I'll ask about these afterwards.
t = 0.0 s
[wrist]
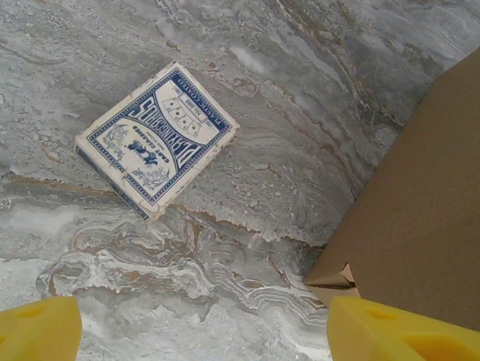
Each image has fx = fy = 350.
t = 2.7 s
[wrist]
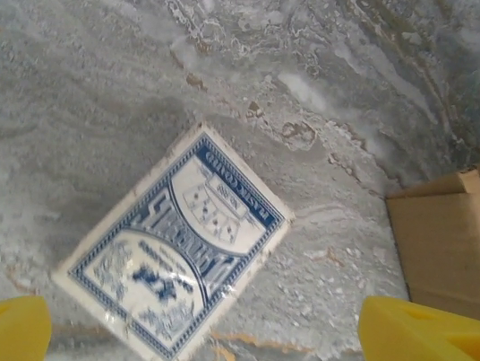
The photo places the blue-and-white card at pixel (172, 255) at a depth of 5.7in.
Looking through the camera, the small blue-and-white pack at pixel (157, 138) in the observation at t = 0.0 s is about 8.6in away.
